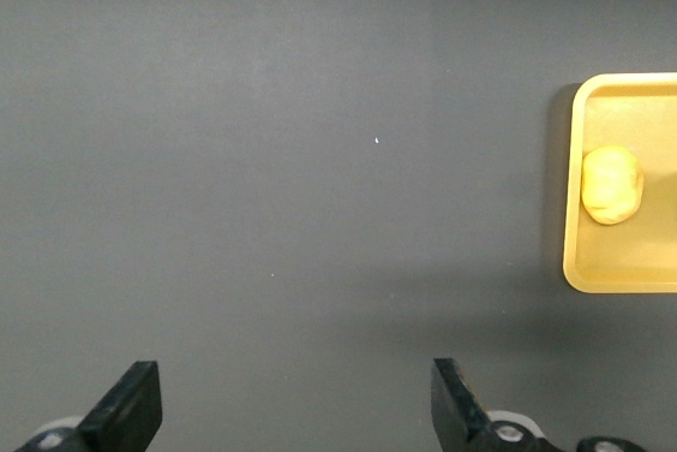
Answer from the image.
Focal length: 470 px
From where the picture was taken, the yellow potato is about 52.9 centimetres away.
Judging from the image, the yellow potato is about 9.1 centimetres long.
The distance between the lens and the tray is 56.3 centimetres.
distance from the tray located at (652, 113) to the yellow potato located at (612, 176) is roughly 11.1 centimetres
